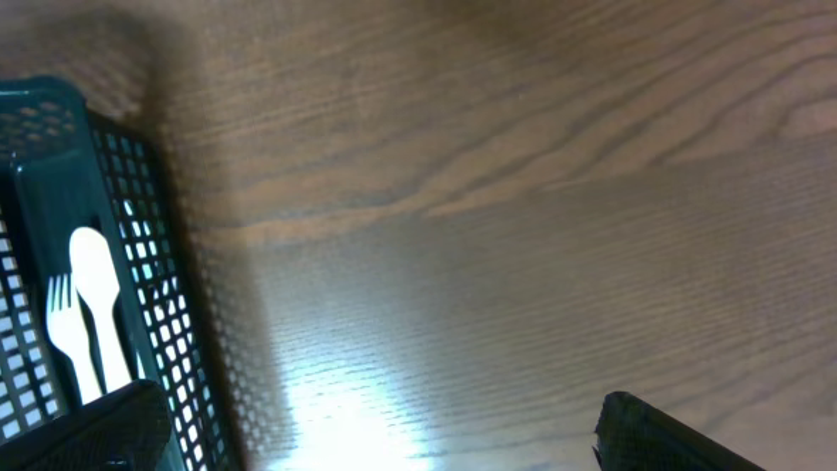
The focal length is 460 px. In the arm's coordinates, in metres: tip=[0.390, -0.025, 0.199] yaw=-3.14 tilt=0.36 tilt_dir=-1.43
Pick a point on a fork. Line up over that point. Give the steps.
Fork: at (65, 328)
Where the gripper would land: (396, 282)
Gap right in the picture ≈ -0.223 m
Gap up in the picture ≈ -0.033 m
Picture right, in the arm's axes = (cos(yaw), sin(yaw)) = (cos(-3.14), sin(-3.14)) = (-1.000, -0.002)
Picture up, in the arm's axes = (-sin(yaw), cos(yaw)) = (0.002, -1.000)
Move = gap right × picture right + gap up × picture up = -0.223 × (-1.000, -0.002) + (-0.033) × (0.002, -1.000) = (0.223, 0.033) m
Target = tip + move = (0.390, -0.025) + (0.223, 0.033) = (0.613, 0.008) m
Length of the move = √(0.223² + 0.033²) = 0.225 m
Lined up to begin with (within 0.02 m)? 0.225 ≥ 0.02, so no
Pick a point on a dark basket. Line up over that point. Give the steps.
Dark basket: at (40, 170)
Where the gripper would land: (396, 282)
Gap right in the picture ≈ -0.240 m
Gap up in the picture ≈ 0.073 m
Picture right, in the arm's axes = (cos(yaw), sin(yaw)) = (cos(-3.14), sin(-3.14)) = (-1.000, -0.002)
Picture up, in the arm's axes = (-sin(yaw), cos(yaw)) = (0.002, -1.000)
Move = gap right × picture right + gap up × picture up = -0.240 × (-1.000, -0.002) + 0.073 × (0.002, -1.000) = (0.240, -0.073) m
Target = tip + move = (0.390, -0.025) + (0.240, -0.073) = (0.630, -0.098) m
Length of the move = √(0.240² + (-0.073)²) = 0.251 m
Lined up to begin with (within 0.02 m)? 0.251 ≥ 0.02, so no
